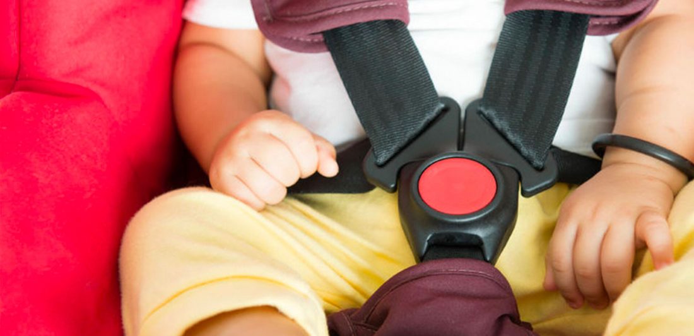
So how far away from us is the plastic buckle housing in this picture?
Around 539 mm
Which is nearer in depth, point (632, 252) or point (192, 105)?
Point (632, 252)
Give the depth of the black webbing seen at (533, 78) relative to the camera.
Around 551 mm
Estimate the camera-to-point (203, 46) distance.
Around 616 mm
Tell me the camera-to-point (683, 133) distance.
Around 536 mm
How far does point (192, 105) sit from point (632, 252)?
Around 228 mm
